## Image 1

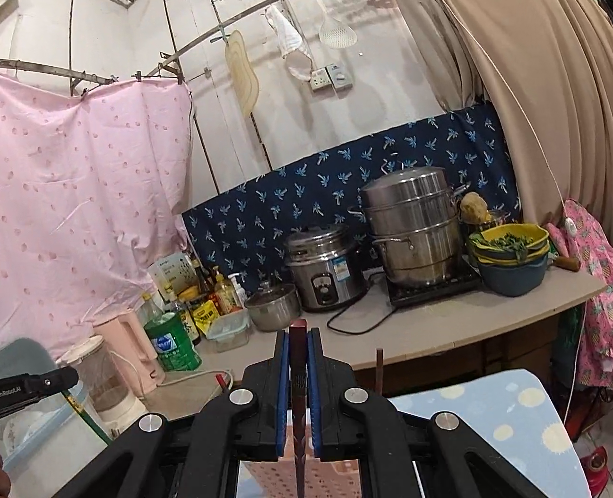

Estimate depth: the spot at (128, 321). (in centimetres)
66 cm
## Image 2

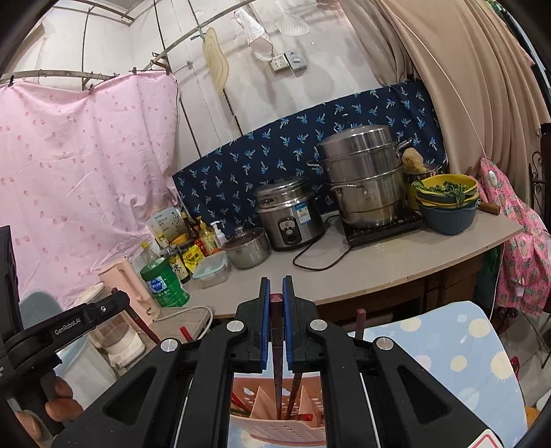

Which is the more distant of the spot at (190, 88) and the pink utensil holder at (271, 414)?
the spot at (190, 88)
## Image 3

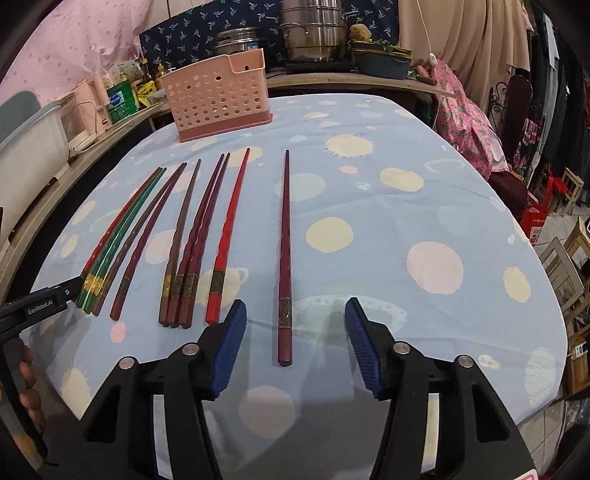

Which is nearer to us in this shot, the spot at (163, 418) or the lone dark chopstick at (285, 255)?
the spot at (163, 418)
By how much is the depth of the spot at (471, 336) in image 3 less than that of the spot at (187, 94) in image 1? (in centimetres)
109 cm
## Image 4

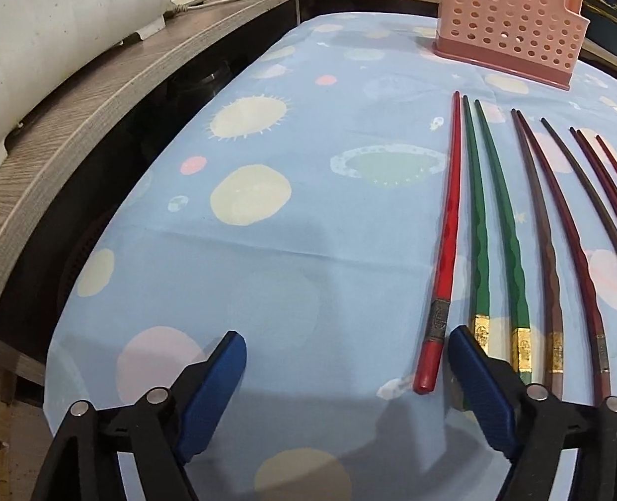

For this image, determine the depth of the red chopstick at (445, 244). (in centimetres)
13 cm
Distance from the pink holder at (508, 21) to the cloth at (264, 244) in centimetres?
34 cm
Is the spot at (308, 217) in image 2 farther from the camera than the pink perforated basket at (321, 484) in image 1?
yes
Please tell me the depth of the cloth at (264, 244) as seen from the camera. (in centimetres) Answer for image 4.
15 cm
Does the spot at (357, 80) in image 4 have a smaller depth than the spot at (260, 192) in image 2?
yes
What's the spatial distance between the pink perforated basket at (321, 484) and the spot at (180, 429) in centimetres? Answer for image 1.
34 cm
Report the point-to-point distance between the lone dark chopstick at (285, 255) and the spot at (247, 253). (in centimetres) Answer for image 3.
3 cm
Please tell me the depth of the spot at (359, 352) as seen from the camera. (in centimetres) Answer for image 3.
9 cm
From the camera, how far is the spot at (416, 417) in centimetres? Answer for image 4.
10 cm
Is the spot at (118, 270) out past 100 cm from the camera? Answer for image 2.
no
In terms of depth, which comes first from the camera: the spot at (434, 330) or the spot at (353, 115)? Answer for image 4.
the spot at (434, 330)
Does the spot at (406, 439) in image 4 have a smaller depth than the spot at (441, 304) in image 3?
yes
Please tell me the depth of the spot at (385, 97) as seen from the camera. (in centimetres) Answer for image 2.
76 cm
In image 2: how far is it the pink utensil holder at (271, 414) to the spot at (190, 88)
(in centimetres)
145 cm
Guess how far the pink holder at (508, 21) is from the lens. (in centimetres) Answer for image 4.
20 cm
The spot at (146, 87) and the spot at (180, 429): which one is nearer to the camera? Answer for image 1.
the spot at (180, 429)
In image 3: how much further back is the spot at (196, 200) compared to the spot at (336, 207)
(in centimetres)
3 cm
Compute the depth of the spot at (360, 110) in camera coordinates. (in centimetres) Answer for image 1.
114 cm
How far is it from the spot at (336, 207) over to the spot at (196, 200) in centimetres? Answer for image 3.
14 cm
